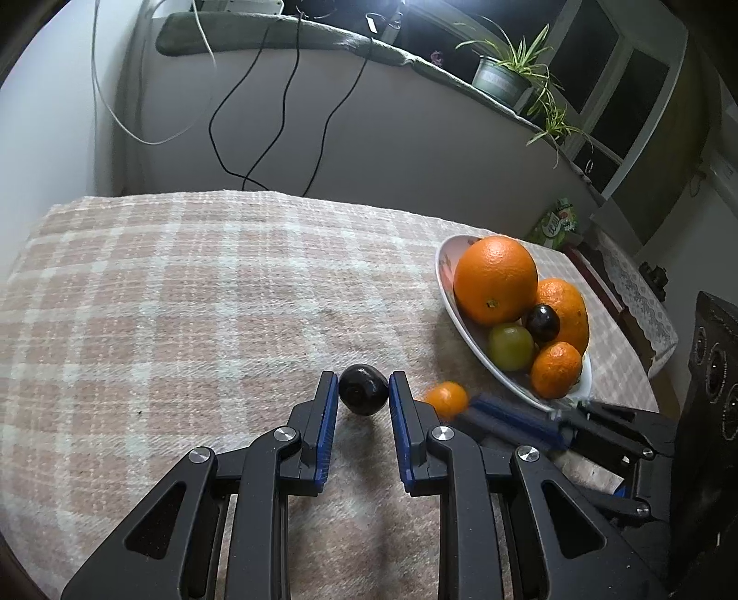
Pixel column 584, row 435 and pixel column 412, row 106: how much farther off is the second one?

~334 mm.

Pixel column 337, row 189 further away than pixel column 465, row 349? Write 1 for yes and 0 for no.

1

How far is pixel column 419, row 248 from where the picture was taken?

~263 mm.

depth check: pixel column 293, row 251 beyond pixel column 375, row 484? Write 1 for yes and 0 for no.

1

How far is pixel column 419, row 248 from pixel column 293, row 251?

~124 mm.

